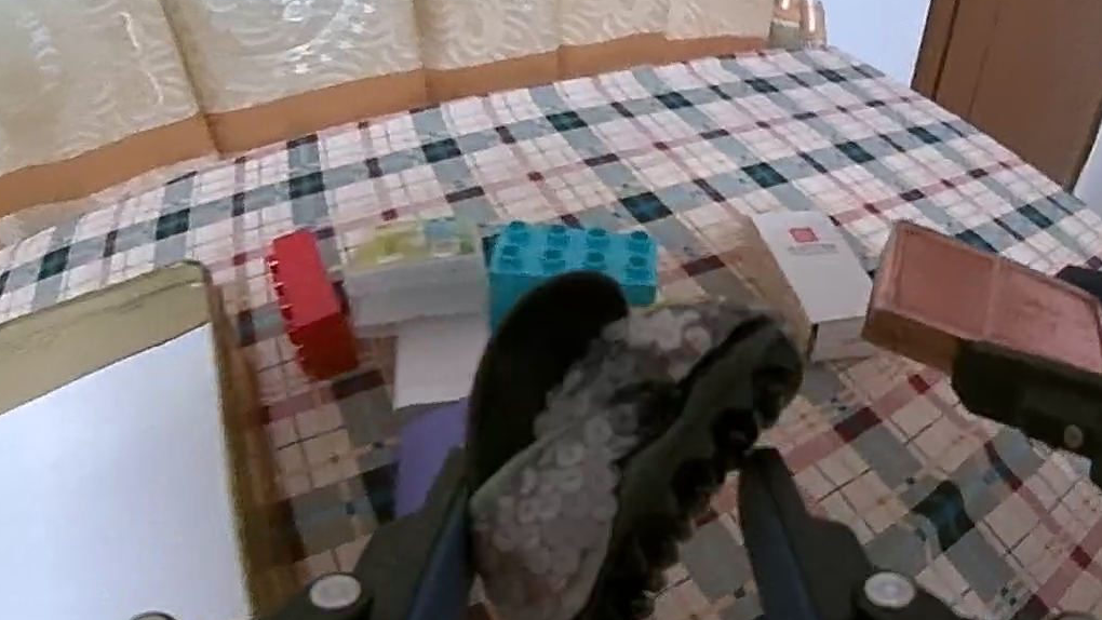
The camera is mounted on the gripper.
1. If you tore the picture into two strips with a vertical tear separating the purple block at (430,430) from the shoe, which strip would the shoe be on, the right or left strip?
right
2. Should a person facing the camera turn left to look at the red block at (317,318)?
no
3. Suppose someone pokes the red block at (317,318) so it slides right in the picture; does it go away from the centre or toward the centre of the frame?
toward the centre
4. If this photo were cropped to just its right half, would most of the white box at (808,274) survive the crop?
yes
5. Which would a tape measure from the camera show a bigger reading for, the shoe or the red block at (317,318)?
the red block
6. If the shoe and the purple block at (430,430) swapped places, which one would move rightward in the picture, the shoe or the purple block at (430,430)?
the purple block
